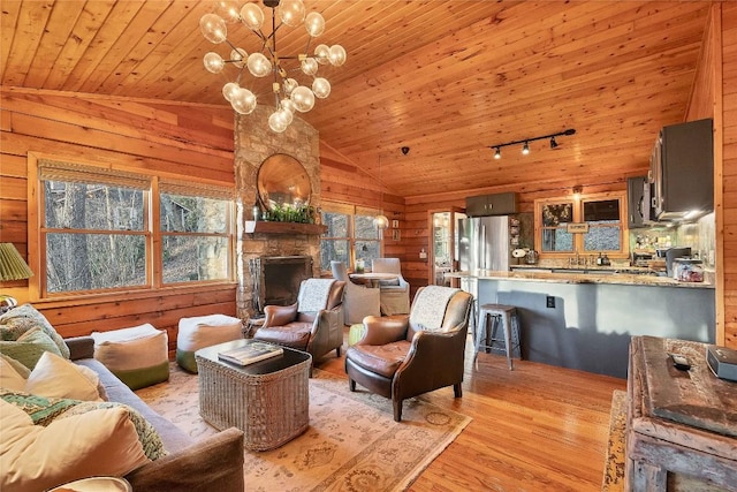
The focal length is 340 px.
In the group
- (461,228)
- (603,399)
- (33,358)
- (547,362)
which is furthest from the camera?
(461,228)

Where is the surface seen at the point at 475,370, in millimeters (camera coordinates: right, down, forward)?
(1078, 1258, 3393)

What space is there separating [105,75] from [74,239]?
5.37 feet

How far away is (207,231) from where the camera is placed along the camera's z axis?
14.7 feet

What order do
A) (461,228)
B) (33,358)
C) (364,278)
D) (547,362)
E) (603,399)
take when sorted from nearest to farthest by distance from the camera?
(33,358) < (603,399) < (547,362) < (364,278) < (461,228)

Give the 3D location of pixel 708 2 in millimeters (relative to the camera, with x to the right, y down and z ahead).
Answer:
(2724, -1945, 2684)

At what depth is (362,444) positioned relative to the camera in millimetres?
2166

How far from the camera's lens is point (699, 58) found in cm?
320

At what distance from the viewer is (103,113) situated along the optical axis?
3.51 metres

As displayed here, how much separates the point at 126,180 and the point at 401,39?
10.8 ft

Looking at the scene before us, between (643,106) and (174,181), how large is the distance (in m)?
5.66

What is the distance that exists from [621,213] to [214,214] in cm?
634

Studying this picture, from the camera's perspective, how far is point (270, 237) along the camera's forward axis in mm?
4949

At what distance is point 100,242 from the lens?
359 centimetres

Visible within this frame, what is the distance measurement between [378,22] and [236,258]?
336cm

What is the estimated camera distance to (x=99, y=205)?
3.58 meters

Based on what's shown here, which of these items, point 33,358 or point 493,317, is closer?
point 33,358

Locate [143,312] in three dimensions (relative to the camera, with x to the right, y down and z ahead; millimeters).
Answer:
(-2539, 753, 3781)

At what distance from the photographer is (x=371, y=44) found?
326 centimetres

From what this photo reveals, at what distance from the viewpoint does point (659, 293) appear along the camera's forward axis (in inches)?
119

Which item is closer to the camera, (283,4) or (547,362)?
(283,4)

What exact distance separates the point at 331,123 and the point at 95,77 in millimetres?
3030

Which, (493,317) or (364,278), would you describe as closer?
(493,317)
